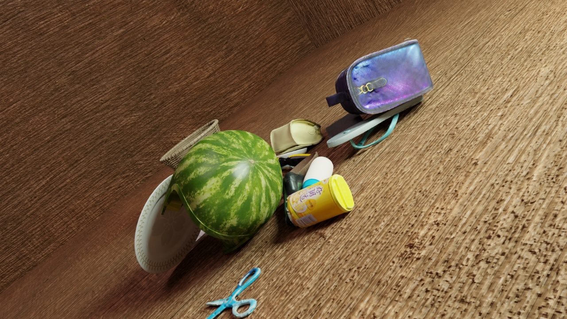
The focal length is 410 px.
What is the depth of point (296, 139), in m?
1.115
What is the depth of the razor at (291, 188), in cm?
81.5
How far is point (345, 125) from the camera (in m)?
1.053
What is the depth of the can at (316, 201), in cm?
71.4
